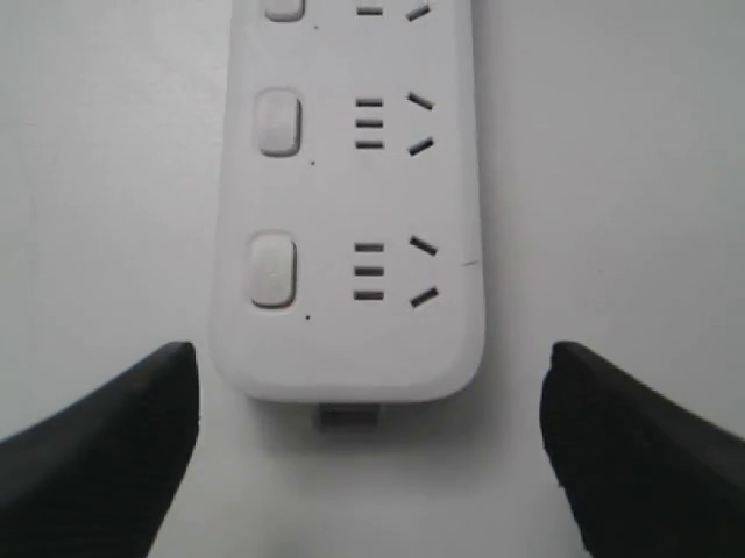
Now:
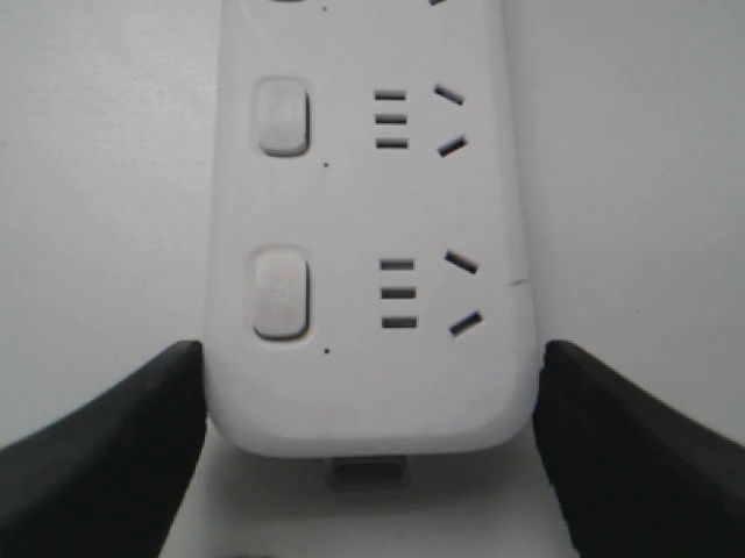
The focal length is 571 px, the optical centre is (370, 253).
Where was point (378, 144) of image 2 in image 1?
[358, 145]
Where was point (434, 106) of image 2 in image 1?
[407, 111]
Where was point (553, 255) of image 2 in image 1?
[519, 238]
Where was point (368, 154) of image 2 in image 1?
[348, 153]
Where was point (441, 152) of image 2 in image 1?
[411, 152]
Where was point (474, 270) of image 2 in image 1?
[434, 252]
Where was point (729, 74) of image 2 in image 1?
[697, 71]
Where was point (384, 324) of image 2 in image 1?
[356, 297]
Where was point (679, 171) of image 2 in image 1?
[641, 163]
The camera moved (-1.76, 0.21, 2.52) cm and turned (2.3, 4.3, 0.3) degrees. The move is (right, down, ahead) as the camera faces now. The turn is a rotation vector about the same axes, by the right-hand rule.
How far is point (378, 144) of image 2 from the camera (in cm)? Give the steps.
Match in image 1: (358, 145)
Lens distortion: small
Without the rotation = (358, 145) rotated by (-2.3, -4.3, -0.3) degrees = (315, 168)
Shift in x = 315 − 378 = -63 px
Pixels from centre = 315 − 370 = -55 px
Depth = (focal length × move right − pixels from centre × move ahead) ÷ shift = (571 × (-1.76) − (-55) × 2.52) ÷ (-63) = (-1004.96 − (-138.6)) ÷ (-63) = -866.36 ÷ (-63) = 13.8 cm
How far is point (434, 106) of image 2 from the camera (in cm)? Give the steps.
Match in image 1: (407, 111)
Lens distortion: small
Without the rotation = (407, 111) rotated by (-2.3, -4.3, -0.3) degrees = (363, 135)
Shift in x = 363 − 434 = -71 px
Pixels from centre = 363 − 370 = -7 px
Depth = (focal length × move right − pixels from centre × move ahead) ÷ shift = (571 × (-1.76) − (-7) × 2.52) ÷ (-71) = (-1004.96 − (-17.64)) ÷ (-71) = -987.32 ÷ (-71) = 13.9 cm
